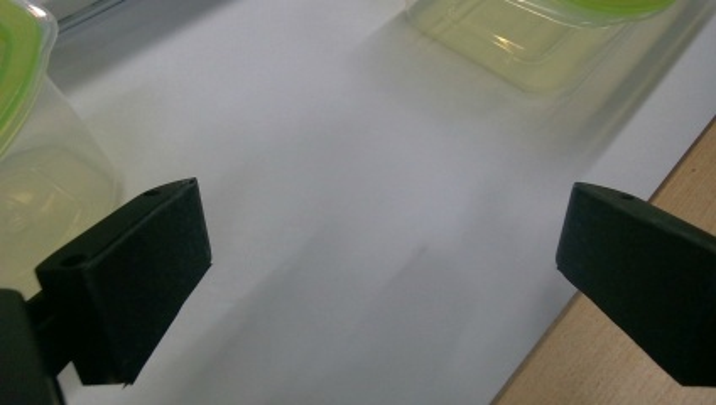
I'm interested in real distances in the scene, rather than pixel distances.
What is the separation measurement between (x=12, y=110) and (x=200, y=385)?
8.7cm

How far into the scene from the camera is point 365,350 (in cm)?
11.4

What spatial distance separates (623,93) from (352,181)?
0.128m

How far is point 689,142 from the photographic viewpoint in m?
0.149

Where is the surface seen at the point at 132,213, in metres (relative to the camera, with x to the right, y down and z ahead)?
(-0.044, 0.002, 0.072)

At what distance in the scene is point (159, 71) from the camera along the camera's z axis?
6.77 inches

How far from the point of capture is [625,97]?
0.527 feet

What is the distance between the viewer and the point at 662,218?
0.197 feet

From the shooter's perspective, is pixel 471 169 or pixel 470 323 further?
pixel 471 169

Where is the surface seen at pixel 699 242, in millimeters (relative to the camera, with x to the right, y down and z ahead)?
(50, 6, 53)

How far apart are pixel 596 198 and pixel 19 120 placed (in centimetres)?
12.6

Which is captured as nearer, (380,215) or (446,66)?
(380,215)

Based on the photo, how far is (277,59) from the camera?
17.4 cm

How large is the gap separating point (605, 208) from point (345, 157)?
97 millimetres

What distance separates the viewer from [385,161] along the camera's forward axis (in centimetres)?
14.7

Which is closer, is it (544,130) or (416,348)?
(416,348)

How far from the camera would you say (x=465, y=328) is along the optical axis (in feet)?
0.385
